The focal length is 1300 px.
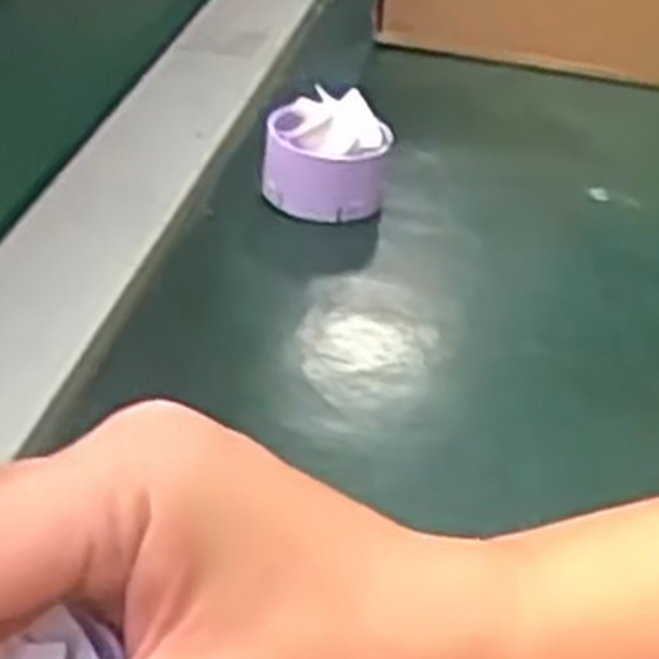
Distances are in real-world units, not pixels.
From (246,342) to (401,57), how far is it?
0.817ft

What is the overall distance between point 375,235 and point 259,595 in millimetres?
270

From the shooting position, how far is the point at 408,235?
479mm

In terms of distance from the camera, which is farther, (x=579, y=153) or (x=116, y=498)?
(x=579, y=153)

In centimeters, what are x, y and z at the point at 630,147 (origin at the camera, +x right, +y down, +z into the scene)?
(12.6, -7.6, 55.2)

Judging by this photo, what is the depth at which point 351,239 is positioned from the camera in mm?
477

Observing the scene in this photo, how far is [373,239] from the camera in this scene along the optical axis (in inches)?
18.85

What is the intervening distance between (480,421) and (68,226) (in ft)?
0.50

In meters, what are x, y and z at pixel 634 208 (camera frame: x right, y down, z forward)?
(0.117, -0.046, 0.506)

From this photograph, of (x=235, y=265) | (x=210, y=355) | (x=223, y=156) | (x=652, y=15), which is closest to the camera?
(x=210, y=355)

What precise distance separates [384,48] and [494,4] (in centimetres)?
5.6

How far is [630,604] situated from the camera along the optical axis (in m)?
0.26

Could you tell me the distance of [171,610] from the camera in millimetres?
224

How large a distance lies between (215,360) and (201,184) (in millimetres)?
102

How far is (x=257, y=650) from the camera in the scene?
0.22 metres

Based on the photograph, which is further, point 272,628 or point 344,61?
point 344,61

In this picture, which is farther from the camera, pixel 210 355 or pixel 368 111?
pixel 368 111

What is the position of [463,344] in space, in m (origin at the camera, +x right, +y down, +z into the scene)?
(0.043, 0.005, 0.424)

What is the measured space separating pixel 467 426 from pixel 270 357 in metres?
0.07

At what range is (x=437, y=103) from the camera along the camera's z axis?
1.917 feet

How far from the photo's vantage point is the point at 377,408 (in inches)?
15.75

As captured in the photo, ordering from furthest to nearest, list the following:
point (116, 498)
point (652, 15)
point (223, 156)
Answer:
point (652, 15) → point (223, 156) → point (116, 498)

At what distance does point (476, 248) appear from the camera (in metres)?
0.47
